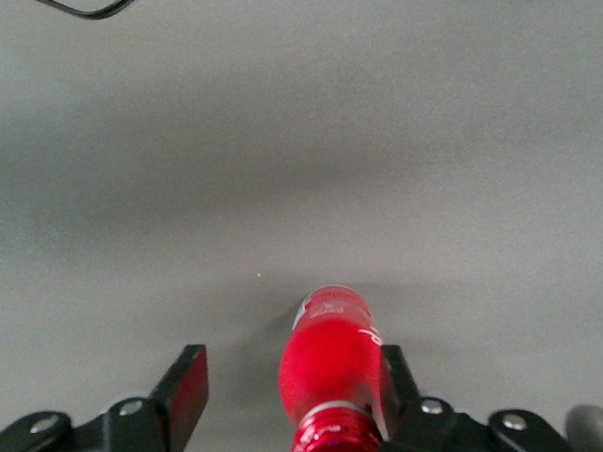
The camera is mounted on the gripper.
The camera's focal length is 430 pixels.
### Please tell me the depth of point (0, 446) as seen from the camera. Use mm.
97

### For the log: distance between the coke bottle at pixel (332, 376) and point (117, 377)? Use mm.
211

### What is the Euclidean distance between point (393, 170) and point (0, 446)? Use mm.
255

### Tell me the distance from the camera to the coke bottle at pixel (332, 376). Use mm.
159

